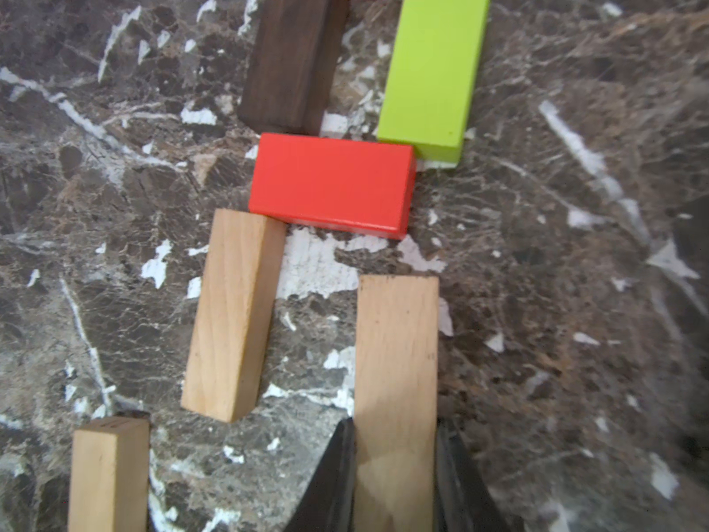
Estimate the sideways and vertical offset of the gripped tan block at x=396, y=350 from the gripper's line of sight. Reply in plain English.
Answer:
Shift it 0.1 centimeters to the right and 2.7 centimeters up.
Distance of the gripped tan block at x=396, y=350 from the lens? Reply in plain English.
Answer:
Approximately 8.9 centimeters.
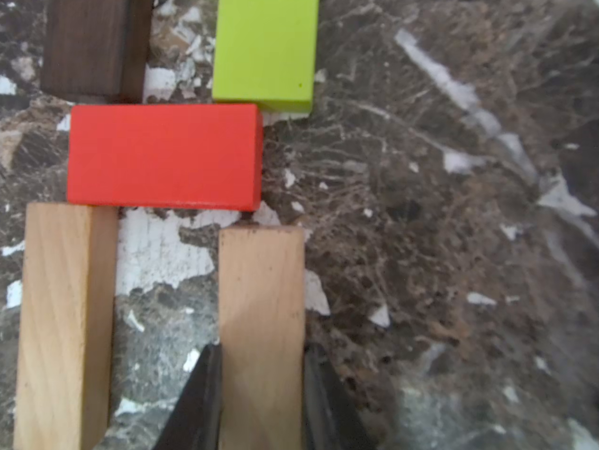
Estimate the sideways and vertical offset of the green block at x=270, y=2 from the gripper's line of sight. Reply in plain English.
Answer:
Shift it 0.2 centimeters to the right and 9.0 centimeters up.
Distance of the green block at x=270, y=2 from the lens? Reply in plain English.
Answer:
Approximately 9.4 centimeters.
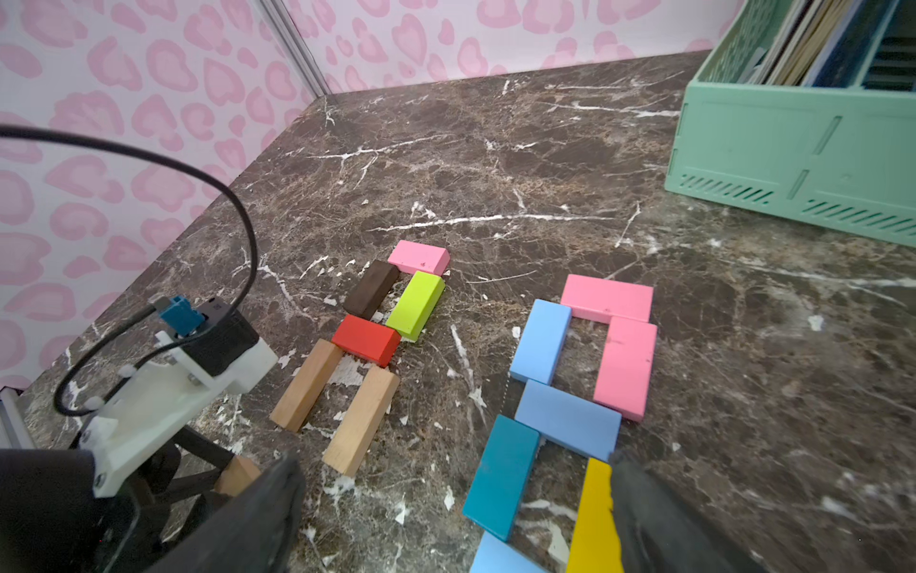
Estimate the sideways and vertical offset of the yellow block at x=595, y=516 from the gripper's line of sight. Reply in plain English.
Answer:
Shift it 7.6 centimeters to the right and 9.5 centimeters down.
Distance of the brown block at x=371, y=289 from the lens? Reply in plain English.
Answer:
Approximately 32.5 centimeters.
